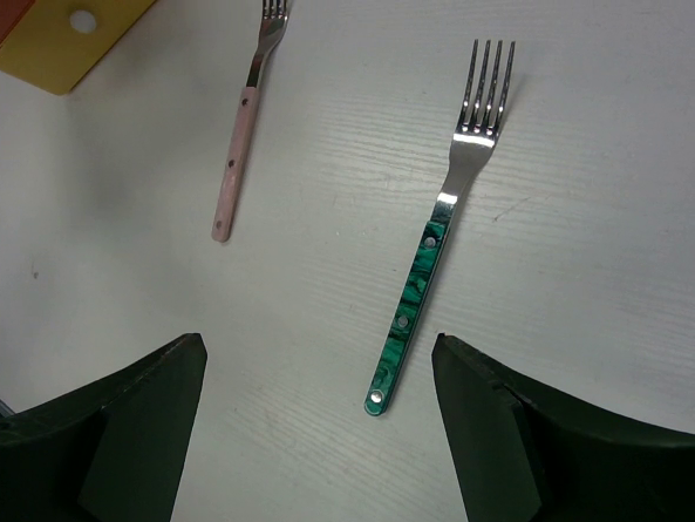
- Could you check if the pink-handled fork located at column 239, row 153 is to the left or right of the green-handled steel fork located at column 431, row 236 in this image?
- left
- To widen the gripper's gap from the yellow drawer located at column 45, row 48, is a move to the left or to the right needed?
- right
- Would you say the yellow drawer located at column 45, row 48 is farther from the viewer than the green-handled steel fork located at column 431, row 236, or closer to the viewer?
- farther
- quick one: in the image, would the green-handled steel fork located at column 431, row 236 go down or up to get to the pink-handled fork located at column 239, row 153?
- up
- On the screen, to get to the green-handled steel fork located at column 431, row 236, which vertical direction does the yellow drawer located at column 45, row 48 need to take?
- down
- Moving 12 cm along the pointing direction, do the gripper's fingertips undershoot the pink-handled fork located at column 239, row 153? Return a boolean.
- true
